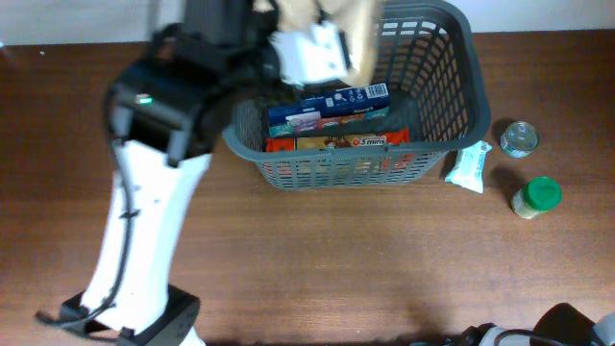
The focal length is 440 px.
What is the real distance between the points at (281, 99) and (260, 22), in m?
0.086
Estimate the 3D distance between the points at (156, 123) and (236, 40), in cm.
10.4
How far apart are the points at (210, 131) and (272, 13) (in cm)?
17.3
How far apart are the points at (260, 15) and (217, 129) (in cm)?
16.5
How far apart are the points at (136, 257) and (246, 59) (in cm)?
20.9
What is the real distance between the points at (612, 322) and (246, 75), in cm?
41.2
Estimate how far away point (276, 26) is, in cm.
46.9
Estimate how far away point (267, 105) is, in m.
0.515
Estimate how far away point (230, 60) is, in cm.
41.1
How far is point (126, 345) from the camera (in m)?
0.393
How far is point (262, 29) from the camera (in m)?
0.478
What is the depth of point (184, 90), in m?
0.339
